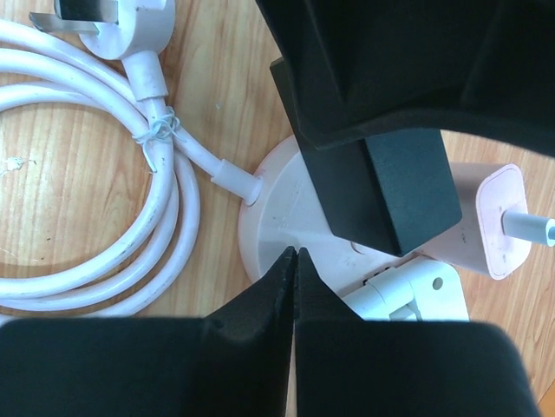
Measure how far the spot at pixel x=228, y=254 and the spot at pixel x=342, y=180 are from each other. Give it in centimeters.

Roughly 7.4 cm in a straight line.

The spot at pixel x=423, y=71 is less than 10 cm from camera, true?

yes

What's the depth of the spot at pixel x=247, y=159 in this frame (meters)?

Estimated at 0.170 m.

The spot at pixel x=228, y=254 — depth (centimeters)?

Its depth is about 17.4 cm.

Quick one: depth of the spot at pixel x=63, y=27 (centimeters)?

The camera is 12.5 cm from the spot at pixel x=63, y=27.

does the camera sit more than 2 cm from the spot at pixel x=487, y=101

yes

